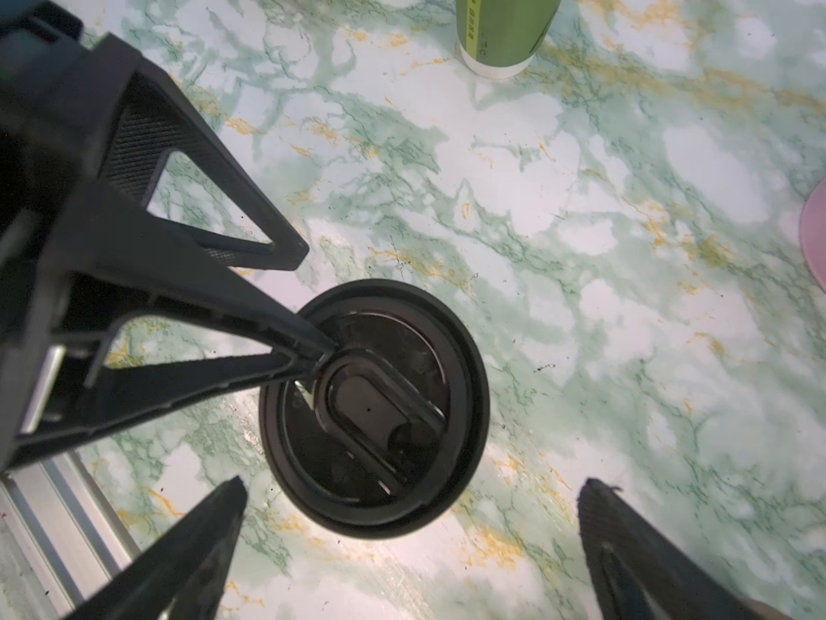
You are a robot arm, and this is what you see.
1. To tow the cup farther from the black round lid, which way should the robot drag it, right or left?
Right
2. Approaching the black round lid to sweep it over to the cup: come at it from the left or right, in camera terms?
Left
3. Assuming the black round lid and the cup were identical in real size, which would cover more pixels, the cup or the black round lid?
The black round lid
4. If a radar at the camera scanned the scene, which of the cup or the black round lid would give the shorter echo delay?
The black round lid
